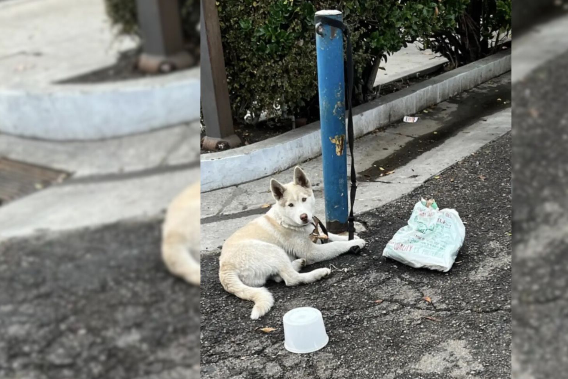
The span of the upturned plastic container from edge to edge is 0.17m.
From where the picture was taken, the white plastic bag is about 4.05m away.
The breadth of the white plastic bag is about 0.34m.
